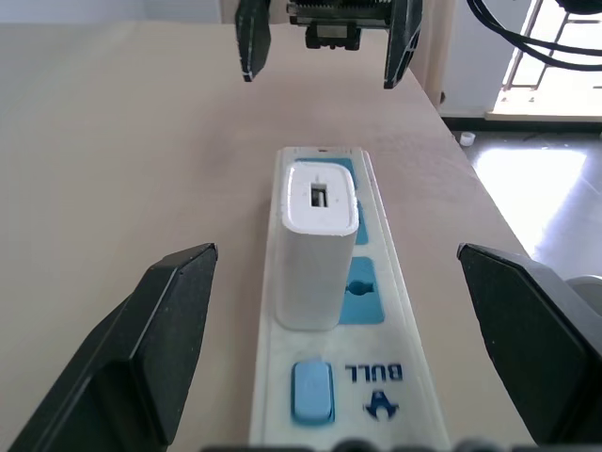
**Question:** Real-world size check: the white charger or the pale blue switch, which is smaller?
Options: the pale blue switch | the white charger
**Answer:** the pale blue switch

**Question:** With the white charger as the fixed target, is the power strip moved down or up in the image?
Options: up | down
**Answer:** up

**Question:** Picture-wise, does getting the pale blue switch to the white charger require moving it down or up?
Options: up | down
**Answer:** up

